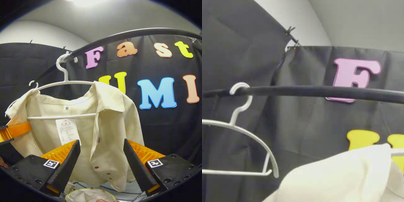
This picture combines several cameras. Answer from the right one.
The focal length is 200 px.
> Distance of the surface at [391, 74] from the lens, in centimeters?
108 cm
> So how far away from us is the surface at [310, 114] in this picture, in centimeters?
106 cm
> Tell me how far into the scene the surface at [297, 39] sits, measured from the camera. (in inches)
63 in
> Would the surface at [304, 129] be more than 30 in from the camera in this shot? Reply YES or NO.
YES
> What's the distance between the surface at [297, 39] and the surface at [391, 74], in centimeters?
85 cm
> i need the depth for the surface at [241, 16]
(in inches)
43 in
